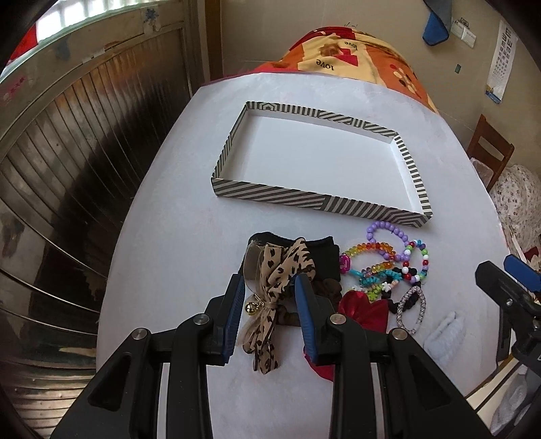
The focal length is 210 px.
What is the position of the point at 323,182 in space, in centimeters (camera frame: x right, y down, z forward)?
(8.0, -6.7, 30.4)

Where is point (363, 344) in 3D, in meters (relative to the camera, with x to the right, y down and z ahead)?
(0.033, 0.042, 0.060)

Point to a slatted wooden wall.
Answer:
[68, 152]

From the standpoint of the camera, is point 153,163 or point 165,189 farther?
point 153,163

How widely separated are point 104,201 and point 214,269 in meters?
0.284

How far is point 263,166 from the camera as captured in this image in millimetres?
312

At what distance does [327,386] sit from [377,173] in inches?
13.27

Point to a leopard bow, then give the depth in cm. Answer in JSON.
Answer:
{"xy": [274, 270], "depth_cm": 17.3}

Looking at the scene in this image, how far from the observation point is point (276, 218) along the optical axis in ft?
0.877

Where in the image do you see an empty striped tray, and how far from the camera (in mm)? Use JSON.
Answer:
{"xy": [304, 196], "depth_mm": 254}

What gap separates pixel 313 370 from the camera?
178 millimetres

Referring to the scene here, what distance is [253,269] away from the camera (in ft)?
0.618

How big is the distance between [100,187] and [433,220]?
2.008 ft

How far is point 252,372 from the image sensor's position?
176 millimetres

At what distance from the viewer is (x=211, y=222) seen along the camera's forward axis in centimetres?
25.9

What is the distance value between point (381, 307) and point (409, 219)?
0.146 meters

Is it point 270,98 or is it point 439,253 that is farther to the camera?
point 270,98

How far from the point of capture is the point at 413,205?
294 mm

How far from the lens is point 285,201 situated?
0.884ft

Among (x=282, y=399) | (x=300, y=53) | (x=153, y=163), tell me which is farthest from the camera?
(x=300, y=53)
